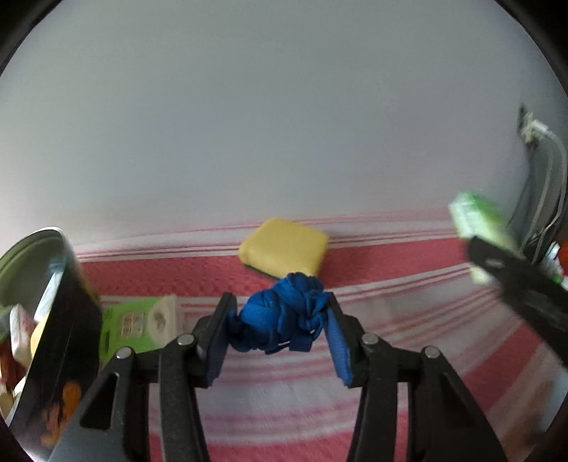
Need to know the nearer one: pixel (309,369) or the yellow sponge. Tell me briefly. Answer: Pretty sure it's pixel (309,369).
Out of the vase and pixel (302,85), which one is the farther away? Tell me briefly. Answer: This photo doesn't show any vase.
